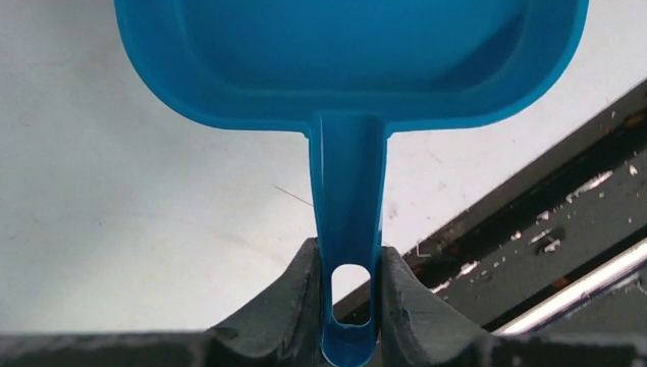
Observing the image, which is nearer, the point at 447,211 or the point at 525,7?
the point at 525,7

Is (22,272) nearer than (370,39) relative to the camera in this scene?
No

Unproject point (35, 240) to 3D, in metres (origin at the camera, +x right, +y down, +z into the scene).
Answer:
(-0.154, 0.031, 0.246)

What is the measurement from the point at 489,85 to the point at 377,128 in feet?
0.113

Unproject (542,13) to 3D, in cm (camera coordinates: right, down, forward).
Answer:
(5.7, -4.4, 11.0)

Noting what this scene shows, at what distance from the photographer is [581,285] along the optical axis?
22.8 centimetres

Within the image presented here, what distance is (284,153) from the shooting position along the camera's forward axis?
0.713ft

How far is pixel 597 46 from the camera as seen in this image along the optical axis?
0.187 m

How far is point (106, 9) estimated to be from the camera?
0.655 feet

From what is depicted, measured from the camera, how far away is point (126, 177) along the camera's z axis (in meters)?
0.228

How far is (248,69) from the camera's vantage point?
0.125 m

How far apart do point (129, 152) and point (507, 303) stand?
21.6 centimetres

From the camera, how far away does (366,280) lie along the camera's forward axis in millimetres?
241

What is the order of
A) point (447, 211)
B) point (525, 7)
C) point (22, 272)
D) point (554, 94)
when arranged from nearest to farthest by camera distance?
1. point (525, 7)
2. point (554, 94)
3. point (447, 211)
4. point (22, 272)

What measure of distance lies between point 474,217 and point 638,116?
93 mm

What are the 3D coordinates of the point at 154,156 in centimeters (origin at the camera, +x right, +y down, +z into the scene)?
(-8.2, -1.3, 22.3)

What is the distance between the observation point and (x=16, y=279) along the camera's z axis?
0.257 meters

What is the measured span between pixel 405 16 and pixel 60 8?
161 mm

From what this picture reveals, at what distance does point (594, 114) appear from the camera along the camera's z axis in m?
0.198

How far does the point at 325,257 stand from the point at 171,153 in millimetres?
129

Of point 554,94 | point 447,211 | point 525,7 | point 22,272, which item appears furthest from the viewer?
point 22,272

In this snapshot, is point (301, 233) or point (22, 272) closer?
point (301, 233)

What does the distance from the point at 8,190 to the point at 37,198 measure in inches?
0.55
